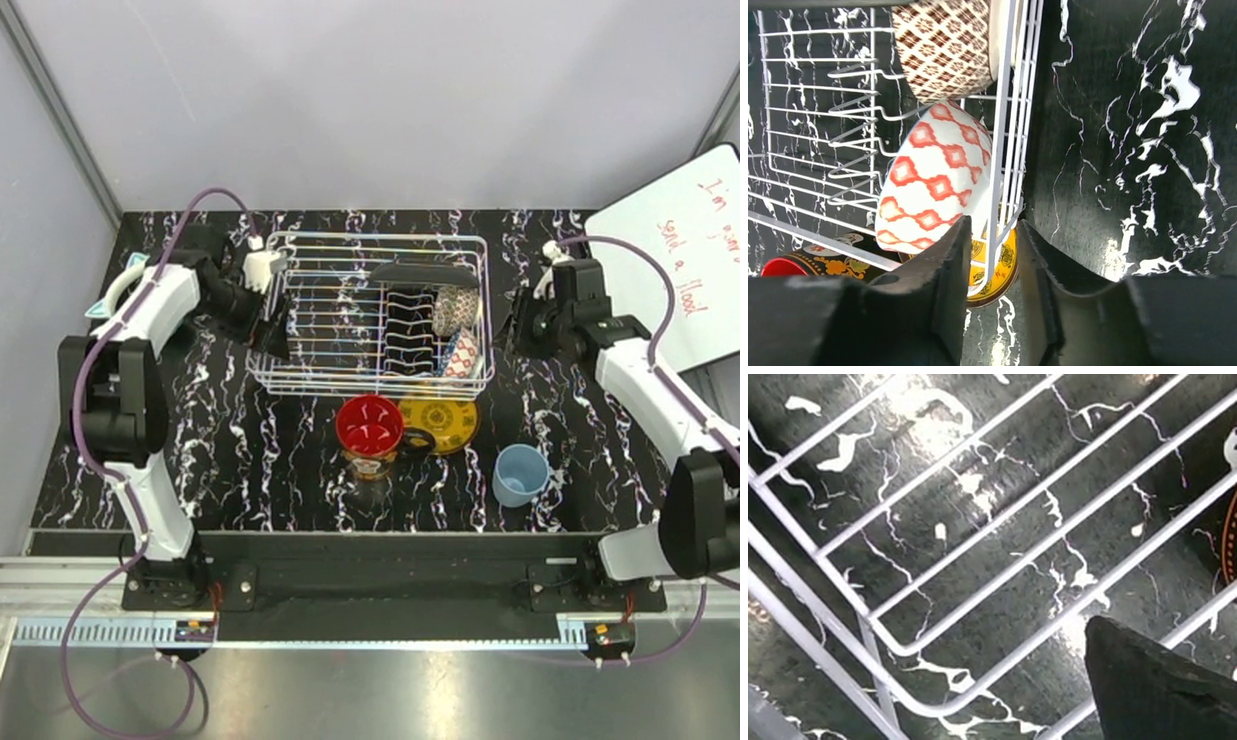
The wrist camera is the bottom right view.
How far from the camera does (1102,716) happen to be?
143 millimetres

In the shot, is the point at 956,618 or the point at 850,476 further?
the point at 956,618

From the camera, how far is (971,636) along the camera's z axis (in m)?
0.257

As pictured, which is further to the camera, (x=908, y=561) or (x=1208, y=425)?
(x=1208, y=425)

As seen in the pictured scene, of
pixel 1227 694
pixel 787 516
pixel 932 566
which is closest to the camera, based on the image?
pixel 1227 694

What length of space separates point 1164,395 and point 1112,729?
0.162 m

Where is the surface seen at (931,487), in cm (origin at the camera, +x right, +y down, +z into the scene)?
(-2.2, -2.5, 22.5)

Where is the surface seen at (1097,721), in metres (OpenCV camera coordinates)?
(0.049, 0.078, 0.308)

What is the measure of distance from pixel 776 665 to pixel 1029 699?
0.376 feet

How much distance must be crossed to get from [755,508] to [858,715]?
9.5 cm

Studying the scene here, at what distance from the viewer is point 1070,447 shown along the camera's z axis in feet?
0.806

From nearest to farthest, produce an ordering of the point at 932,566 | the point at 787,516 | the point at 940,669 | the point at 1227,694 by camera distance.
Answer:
the point at 1227,694 → the point at 787,516 → the point at 932,566 → the point at 940,669

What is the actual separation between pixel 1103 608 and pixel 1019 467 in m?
0.081

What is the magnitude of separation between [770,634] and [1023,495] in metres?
0.107

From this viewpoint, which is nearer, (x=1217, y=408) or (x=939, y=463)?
(x=939, y=463)

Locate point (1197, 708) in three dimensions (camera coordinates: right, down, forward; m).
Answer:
(0.030, 0.023, 0.099)

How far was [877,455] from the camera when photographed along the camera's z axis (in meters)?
0.212

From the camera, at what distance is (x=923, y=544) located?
232mm

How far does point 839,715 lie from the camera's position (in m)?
0.242

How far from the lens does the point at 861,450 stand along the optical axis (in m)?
0.209

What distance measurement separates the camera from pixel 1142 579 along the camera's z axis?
287mm

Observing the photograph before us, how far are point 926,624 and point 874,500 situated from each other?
0.183 ft

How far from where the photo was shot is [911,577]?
23.5cm
